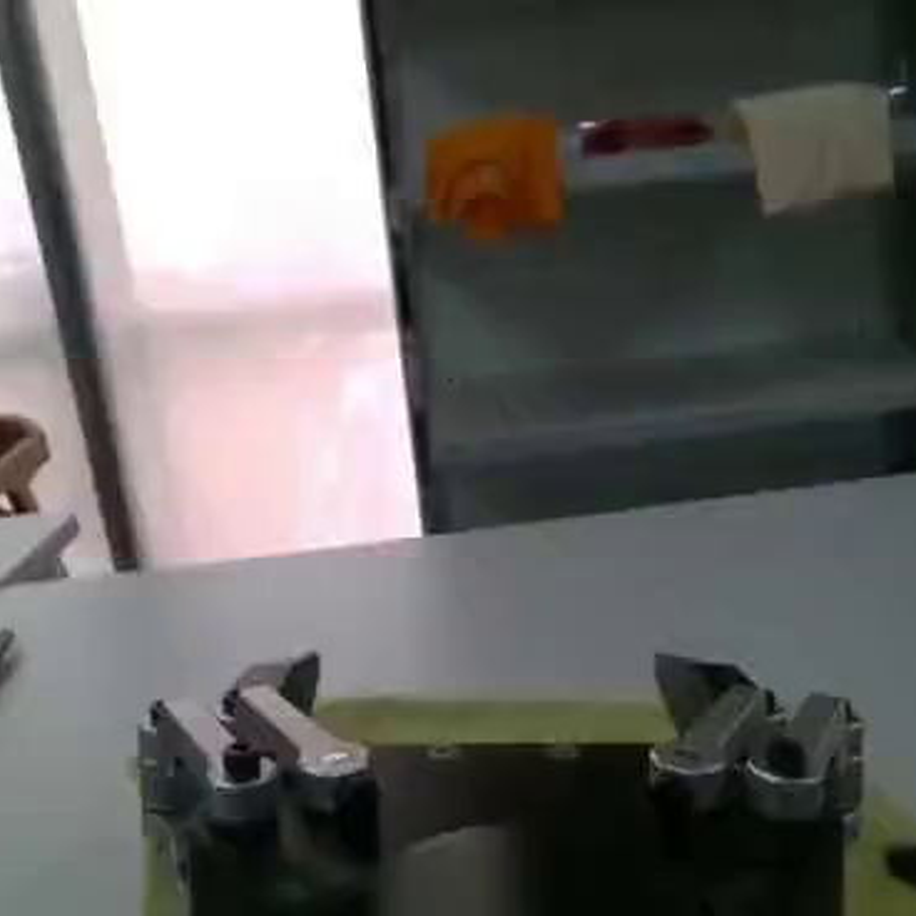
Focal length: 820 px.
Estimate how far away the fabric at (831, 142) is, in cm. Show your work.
Physical span ≈ 18.9 cm
Edges: (755, 157), (889, 131)
Apparent span = √((889 - 755)² + (157 - 131)²) = 136 px
Depth = focal length · physical span / apparent span = 820 · 18.9 / 136 = 114.0 cm
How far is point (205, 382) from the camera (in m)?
1.752
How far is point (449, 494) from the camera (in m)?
1.570
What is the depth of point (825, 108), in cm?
110.1
